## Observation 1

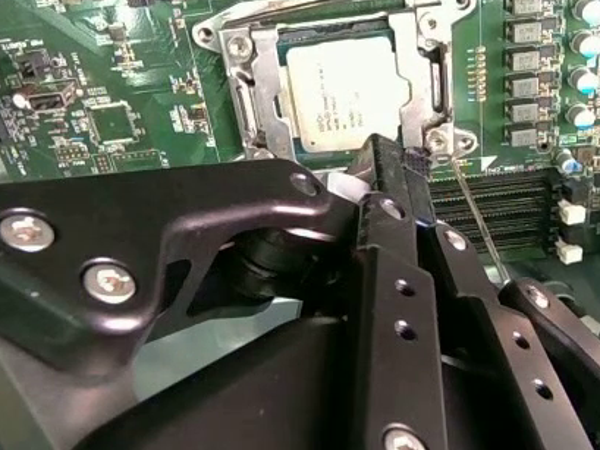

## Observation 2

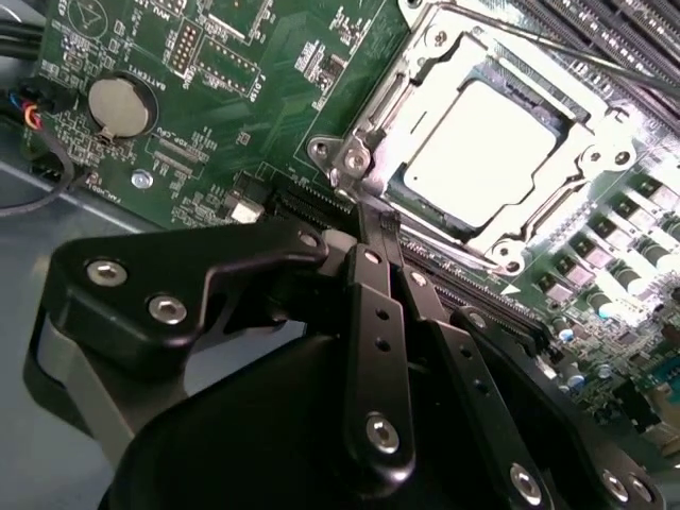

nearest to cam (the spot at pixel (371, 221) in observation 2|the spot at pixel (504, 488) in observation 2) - the spot at pixel (504, 488) in observation 2
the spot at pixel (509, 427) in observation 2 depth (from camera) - 8 cm
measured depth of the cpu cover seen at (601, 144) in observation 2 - 14 cm
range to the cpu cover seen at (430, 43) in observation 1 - 21 cm
